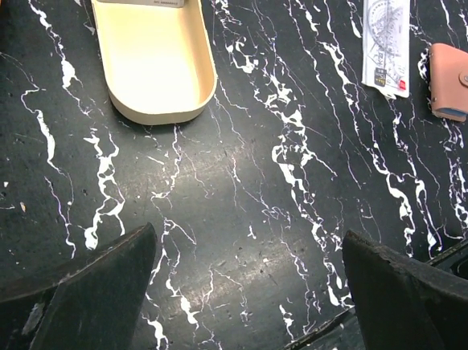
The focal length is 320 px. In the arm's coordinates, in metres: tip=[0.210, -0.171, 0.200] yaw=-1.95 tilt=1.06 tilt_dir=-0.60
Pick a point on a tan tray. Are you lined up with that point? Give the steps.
Tan tray: pixel (159, 71)
Where the gripper would land, going straight down: (183, 239)
Error right in the image ≈ -0.032 m
Error up in the image ≈ 0.176 m
Image right, in the arm's axes = (cos(yaw), sin(yaw)) = (cos(-1.95), sin(-1.95)) = (-0.370, -0.929)
Image up, in the arm's axes = (-sin(yaw), cos(yaw)) = (0.929, -0.370)
Move = error right × image right + error up × image up = -0.032 × (-0.370, -0.929) + 0.176 × (0.929, -0.370) = (0.175, -0.035) m
Target = tip + move = (0.210, -0.171) + (0.175, -0.035) = (0.385, -0.206) m
Distance to move = √(0.175² + (-0.035)²) = 0.178 m
Lined up (within 0.02 m)? 0.178 ≥ 0.02, so no
